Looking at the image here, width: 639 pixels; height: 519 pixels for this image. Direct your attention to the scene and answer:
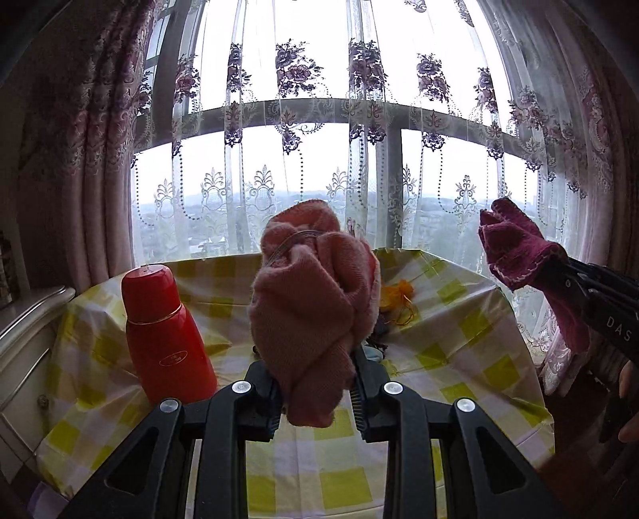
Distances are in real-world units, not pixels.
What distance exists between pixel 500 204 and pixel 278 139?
0.589 m

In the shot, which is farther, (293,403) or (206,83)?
(206,83)

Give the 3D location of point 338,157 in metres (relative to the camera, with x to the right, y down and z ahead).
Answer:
(0.064, -0.319, 0.616)

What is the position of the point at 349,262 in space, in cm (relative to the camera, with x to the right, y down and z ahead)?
(1.4, -0.5, 9.8)

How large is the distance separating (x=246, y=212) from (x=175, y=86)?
46.8 cm

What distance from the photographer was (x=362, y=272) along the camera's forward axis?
0.320ft

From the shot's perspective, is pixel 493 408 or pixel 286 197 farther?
pixel 286 197

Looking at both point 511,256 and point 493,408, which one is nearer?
point 511,256

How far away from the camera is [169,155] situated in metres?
0.555

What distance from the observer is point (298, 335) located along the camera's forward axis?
8.6 cm

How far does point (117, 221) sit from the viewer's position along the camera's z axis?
0.437 meters

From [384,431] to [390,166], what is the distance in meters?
0.723

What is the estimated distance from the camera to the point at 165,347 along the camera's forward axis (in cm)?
28.8

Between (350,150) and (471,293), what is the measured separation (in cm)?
46.4

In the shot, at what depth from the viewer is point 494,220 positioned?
159 mm

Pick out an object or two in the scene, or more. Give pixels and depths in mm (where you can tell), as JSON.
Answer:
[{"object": "orange pouch", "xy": [395, 298], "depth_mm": 556}, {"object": "table", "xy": [471, 359], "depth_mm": 376}, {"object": "red flask", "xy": [164, 335], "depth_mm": 289}, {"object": "lace curtain", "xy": [320, 160]}]

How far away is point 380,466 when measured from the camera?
237 mm

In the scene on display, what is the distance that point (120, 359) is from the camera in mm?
344
